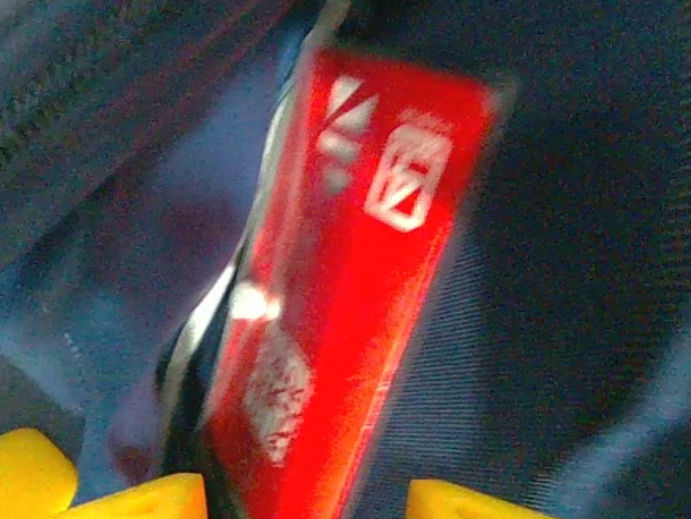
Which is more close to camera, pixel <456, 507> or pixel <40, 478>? Pixel <456, 507>.
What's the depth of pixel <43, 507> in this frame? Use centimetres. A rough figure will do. 10cm.
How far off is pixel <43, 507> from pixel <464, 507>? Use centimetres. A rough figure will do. 7cm.
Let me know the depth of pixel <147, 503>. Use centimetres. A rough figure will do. 8cm.
